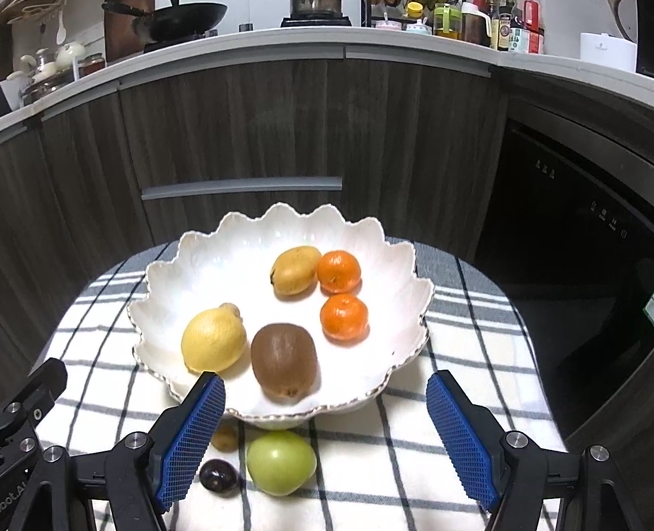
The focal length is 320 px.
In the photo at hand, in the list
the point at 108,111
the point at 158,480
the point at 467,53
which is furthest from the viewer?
the point at 108,111

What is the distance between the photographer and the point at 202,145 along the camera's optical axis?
29.17 inches

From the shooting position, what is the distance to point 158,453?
0.065m

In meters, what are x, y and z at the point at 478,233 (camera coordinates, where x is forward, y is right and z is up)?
(0.856, 0.440, 0.097)

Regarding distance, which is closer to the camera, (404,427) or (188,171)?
(404,427)

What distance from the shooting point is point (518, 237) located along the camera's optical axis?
2.095 feet

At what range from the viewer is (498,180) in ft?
2.357

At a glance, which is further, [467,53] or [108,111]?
[108,111]

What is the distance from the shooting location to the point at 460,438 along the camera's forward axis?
8.0cm

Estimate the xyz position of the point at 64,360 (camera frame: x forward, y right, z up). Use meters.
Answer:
(0.271, -0.313, -0.105)

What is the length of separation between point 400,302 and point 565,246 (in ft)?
1.327

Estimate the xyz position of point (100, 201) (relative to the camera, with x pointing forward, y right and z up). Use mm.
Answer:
(815, -718, 216)

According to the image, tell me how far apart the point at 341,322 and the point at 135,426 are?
0.217m

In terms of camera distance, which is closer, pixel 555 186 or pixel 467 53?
pixel 555 186

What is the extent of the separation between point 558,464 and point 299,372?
199 mm

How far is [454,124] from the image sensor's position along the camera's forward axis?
27.41 inches

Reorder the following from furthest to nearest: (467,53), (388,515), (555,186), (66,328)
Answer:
1. (467,53)
2. (555,186)
3. (66,328)
4. (388,515)

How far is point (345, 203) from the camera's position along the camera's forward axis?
0.840 metres

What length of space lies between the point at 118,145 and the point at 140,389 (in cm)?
76.7

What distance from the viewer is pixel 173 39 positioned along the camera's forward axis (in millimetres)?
731

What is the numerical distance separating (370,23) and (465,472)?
1107 mm

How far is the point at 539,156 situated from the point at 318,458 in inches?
25.86

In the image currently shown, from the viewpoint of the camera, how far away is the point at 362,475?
20.2cm
